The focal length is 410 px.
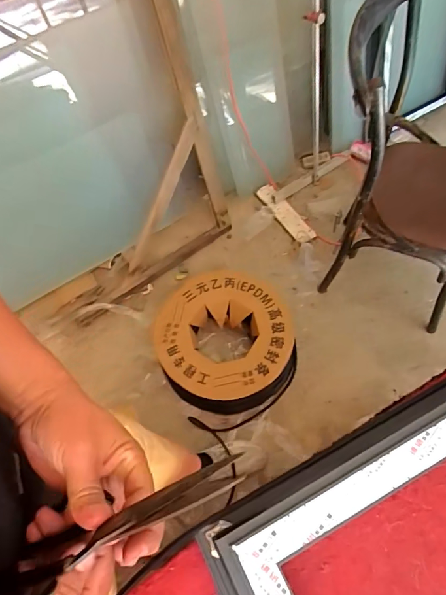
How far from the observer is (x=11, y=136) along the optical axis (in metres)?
1.489

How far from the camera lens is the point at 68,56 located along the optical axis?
1.156m

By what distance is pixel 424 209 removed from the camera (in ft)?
4.021

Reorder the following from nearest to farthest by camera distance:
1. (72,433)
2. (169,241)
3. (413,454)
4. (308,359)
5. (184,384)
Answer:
(72,433), (413,454), (184,384), (308,359), (169,241)

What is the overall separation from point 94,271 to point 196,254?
41.0cm

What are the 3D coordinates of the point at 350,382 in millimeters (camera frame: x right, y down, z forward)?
(434, 291, 1387)

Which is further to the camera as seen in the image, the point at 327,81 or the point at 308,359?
the point at 327,81

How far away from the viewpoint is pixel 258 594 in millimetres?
395

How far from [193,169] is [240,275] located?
57.6 cm

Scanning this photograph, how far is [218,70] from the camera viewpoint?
4.430 feet

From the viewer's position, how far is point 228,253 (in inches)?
64.84

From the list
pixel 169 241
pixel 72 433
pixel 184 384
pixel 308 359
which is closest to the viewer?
pixel 72 433

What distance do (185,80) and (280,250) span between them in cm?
70.0

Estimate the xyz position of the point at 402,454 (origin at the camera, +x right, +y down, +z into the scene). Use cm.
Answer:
(19.6, 17.2, 44.5)

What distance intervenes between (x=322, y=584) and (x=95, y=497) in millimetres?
296

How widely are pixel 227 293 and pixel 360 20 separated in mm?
834

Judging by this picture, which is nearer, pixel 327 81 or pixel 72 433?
pixel 72 433

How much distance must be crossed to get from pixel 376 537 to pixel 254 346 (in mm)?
872

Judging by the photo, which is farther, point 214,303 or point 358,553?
point 214,303

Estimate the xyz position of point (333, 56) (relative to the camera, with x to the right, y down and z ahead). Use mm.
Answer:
(444, -970, 1637)

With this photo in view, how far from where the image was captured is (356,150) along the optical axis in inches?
70.97

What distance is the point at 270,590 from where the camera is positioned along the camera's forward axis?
15.58 inches

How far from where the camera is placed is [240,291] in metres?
1.408
